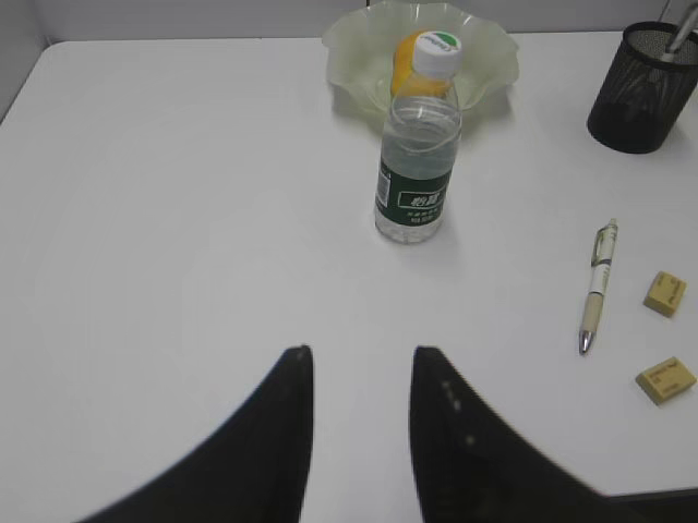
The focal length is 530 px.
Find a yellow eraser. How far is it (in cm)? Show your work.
Location: (668, 378)
Opposite edges: (644, 391), (686, 368)
Apparent size = √((686 − 644)² + (391 − 368)²) = 48 px
Physical size ≈ 3.4 cm
Distance = focal length × physical size / apparent size = 530 × 3.4 / 48 = 37.5 cm
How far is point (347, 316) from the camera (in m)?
0.404
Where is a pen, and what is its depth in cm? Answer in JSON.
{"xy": [604, 244], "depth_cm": 44.5}
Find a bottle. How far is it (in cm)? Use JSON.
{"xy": [422, 124], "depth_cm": 36.7}
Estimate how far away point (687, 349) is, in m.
0.392
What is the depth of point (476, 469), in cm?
7.3
